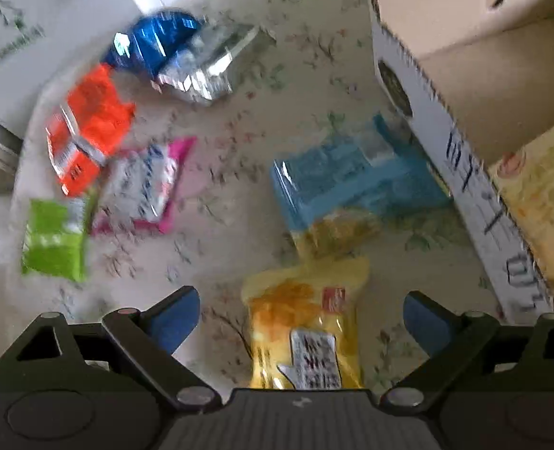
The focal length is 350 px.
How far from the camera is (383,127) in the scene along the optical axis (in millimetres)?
194

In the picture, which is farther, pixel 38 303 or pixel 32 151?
pixel 32 151

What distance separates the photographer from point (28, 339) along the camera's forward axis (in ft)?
0.226

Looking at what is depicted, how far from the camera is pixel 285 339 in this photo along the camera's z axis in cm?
16.9

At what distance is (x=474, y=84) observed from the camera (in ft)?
0.609

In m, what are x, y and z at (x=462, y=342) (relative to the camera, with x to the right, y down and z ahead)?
(0.043, 0.028, 0.071)

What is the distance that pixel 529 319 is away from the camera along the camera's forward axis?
119mm

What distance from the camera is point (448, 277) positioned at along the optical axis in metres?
0.170

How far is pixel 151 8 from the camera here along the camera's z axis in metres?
0.342

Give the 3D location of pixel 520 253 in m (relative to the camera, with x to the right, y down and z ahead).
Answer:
(0.091, 0.012, 0.110)

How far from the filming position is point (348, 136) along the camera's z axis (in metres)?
0.192

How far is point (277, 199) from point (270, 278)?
4.9 centimetres

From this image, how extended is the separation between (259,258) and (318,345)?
0.061 metres

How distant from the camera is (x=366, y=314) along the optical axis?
0.579 ft

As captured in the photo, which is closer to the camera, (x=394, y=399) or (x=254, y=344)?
(x=394, y=399)

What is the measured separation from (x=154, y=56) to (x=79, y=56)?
0.799ft

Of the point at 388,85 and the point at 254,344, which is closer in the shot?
the point at 254,344

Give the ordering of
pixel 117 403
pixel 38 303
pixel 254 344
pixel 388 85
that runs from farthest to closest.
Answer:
1. pixel 38 303
2. pixel 388 85
3. pixel 254 344
4. pixel 117 403

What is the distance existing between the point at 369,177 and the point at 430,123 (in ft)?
0.141

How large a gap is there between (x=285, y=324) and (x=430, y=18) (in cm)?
19.1

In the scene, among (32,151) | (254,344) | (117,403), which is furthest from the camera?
(32,151)

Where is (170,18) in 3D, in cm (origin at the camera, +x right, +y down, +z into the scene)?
(-9.4, -17.4, 25.5)

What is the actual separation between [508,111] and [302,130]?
0.440ft
